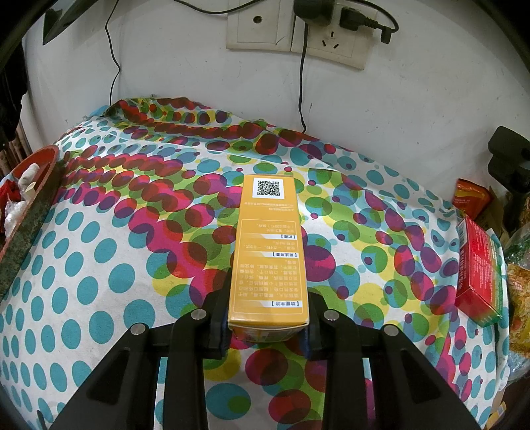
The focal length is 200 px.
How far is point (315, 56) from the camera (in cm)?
16.4
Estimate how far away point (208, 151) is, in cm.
22.0
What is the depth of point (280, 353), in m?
0.099
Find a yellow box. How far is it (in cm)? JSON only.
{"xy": [267, 308], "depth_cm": 7.0}
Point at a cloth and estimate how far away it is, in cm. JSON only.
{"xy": [135, 239], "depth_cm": 13.9}
